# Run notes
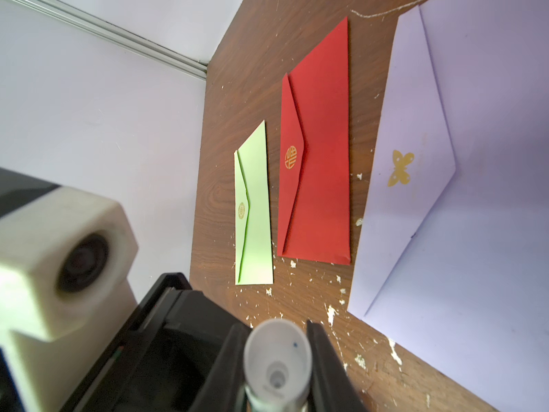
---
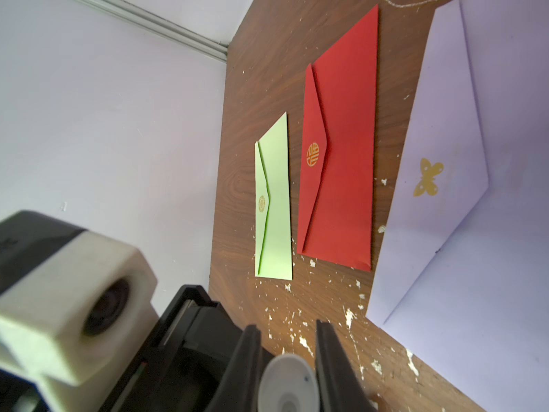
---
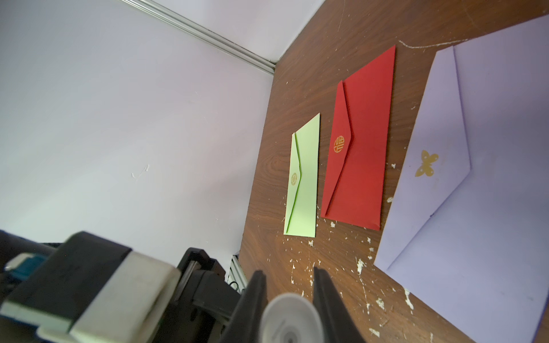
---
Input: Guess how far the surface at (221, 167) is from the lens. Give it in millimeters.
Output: 745 millimetres
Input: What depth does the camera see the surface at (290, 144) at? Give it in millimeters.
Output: 524 millimetres
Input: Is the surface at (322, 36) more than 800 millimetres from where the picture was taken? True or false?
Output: false
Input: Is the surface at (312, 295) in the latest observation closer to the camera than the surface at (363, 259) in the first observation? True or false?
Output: false
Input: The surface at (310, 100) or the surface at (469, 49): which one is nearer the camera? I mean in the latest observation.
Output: the surface at (469, 49)
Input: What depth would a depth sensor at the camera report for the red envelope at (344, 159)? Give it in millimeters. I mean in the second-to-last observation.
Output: 253 millimetres
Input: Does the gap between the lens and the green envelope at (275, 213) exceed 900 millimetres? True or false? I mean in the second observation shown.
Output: false
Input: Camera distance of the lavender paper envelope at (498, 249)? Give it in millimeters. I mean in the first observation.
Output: 133 millimetres
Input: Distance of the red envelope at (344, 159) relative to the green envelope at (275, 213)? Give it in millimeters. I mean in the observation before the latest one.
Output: 164 millimetres
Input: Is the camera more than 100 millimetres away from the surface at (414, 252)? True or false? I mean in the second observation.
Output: true
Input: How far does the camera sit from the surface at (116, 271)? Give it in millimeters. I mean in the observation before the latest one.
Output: 71 millimetres
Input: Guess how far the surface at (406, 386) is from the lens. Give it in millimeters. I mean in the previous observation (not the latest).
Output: 168 millimetres
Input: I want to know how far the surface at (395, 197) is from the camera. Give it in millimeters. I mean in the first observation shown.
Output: 187 millimetres
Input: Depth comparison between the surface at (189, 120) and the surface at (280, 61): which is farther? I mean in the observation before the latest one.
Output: the surface at (189, 120)
